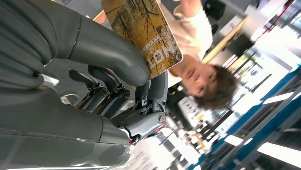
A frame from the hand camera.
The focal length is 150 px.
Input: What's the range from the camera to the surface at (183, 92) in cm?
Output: The surface at (183, 92) sits 208cm from the camera.
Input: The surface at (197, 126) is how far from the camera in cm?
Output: From where the picture was taken, the surface at (197, 126) is about 198cm away.
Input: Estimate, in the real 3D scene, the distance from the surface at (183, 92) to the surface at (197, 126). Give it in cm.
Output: The distance from the surface at (183, 92) to the surface at (197, 126) is 47cm.
